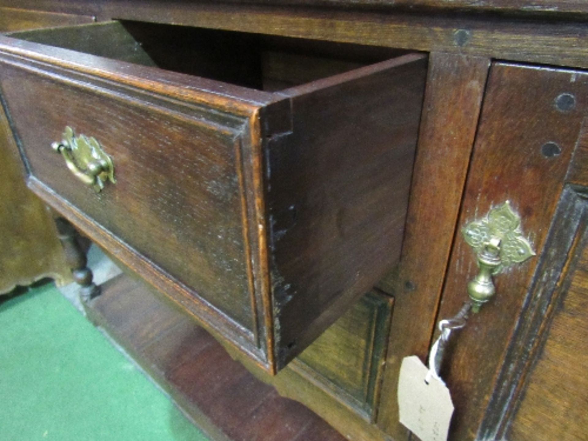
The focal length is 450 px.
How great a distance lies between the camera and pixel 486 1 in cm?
31

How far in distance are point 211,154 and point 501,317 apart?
0.32m

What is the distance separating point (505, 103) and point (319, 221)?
0.56ft

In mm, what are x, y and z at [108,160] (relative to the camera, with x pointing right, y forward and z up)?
(-180, 441, 59)

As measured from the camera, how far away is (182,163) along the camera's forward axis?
1.13 ft

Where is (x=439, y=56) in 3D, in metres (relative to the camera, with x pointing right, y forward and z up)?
(0.12, 0.37, 0.13)

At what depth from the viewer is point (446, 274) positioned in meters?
0.46

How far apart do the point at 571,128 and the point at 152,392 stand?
0.93 m

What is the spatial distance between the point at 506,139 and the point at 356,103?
0.13m

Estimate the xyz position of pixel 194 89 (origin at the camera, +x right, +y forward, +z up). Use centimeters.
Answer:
(-7, 30, 9)

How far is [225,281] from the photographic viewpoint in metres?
0.38

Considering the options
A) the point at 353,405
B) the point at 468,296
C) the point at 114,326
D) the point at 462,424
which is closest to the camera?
the point at 468,296

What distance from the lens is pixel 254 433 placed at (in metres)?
0.79

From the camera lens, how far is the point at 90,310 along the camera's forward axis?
1.11 meters

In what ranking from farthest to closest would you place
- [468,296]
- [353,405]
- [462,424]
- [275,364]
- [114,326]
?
[114,326], [353,405], [462,424], [468,296], [275,364]

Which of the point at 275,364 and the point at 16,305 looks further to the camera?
the point at 16,305

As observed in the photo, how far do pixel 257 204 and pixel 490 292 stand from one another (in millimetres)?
252

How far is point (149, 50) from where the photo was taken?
0.65 metres

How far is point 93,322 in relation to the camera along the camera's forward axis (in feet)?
3.73

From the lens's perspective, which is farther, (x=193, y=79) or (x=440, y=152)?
(x=440, y=152)

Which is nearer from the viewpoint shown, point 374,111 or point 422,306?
point 374,111

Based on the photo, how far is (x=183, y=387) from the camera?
0.88 metres

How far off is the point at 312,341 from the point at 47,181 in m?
0.46
